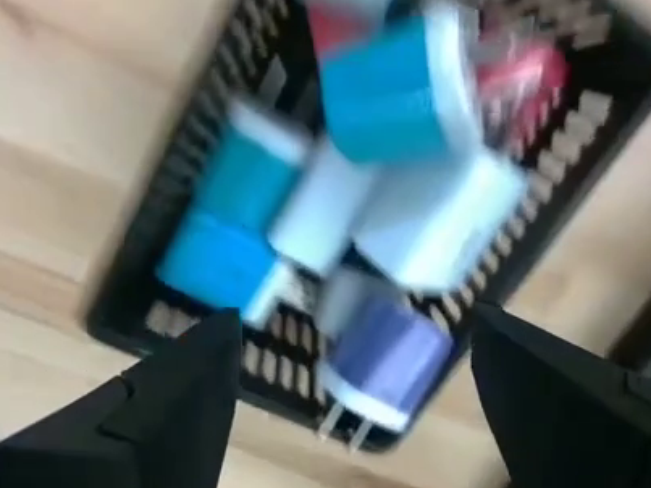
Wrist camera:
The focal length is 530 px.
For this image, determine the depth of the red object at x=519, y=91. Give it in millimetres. approx. 142 millimeters
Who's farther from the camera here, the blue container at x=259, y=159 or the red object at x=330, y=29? the blue container
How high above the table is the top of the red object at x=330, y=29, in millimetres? approx. 51 millimeters
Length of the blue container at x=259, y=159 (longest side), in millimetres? approx. 36 millimeters
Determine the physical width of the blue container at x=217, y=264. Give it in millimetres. approx. 39 millimeters
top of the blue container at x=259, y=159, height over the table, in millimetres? approx. 38 millimeters
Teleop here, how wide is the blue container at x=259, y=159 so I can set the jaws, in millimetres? approx. 25 millimeters
